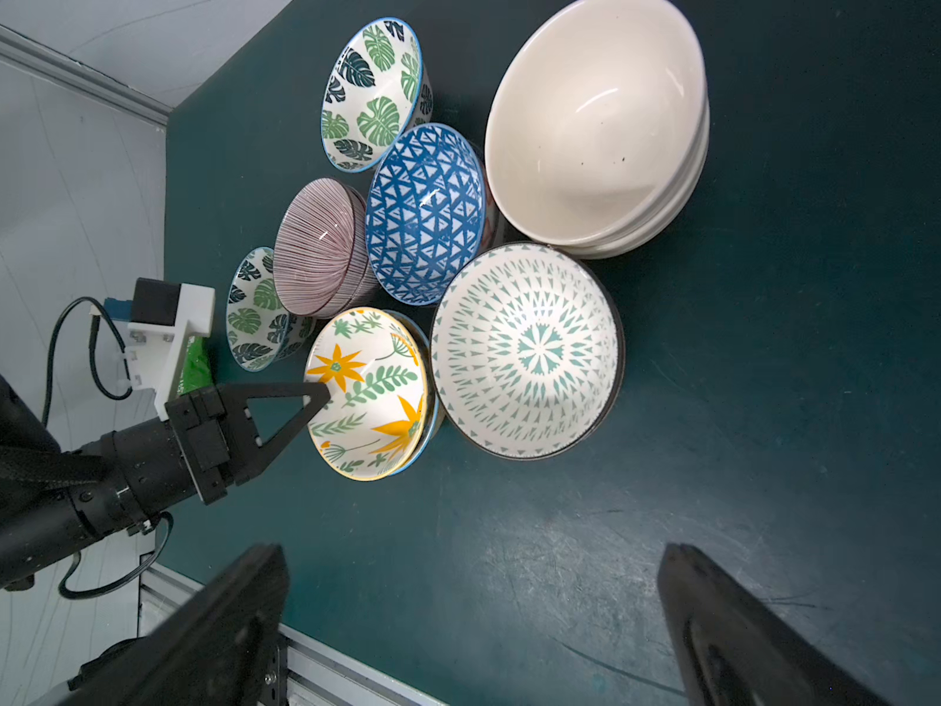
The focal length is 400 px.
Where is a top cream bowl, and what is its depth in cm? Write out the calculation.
Position in the image: (602, 89)
Opposite edges: (488, 122), (698, 122)
Size in the image = 698 − 488 = 210 px
Real size ≈ 11.3 cm
Distance from the camera = focal length × real size ÷ size in the image = 400 × 11.3 ÷ 210 = 21.5 cm
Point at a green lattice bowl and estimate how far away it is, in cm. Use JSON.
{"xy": [528, 336], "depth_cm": 27.8}
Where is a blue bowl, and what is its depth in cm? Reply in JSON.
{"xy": [426, 209], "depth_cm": 33.3}
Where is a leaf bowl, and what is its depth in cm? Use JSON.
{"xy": [367, 361], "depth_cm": 33.8}
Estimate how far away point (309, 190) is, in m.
0.357
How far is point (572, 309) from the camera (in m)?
0.257
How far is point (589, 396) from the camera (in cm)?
23.5
